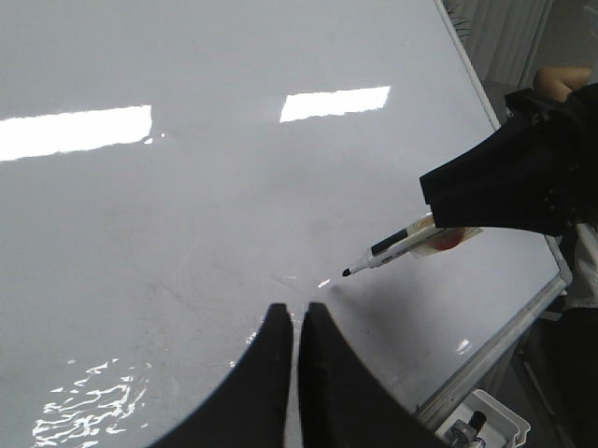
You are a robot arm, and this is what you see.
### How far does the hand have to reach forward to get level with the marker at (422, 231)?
about 18.0 centimeters

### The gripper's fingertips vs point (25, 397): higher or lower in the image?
higher

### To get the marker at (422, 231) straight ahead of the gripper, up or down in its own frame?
down

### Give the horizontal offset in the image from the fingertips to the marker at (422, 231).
8.4 centimeters to the right

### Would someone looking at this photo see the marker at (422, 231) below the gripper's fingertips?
no

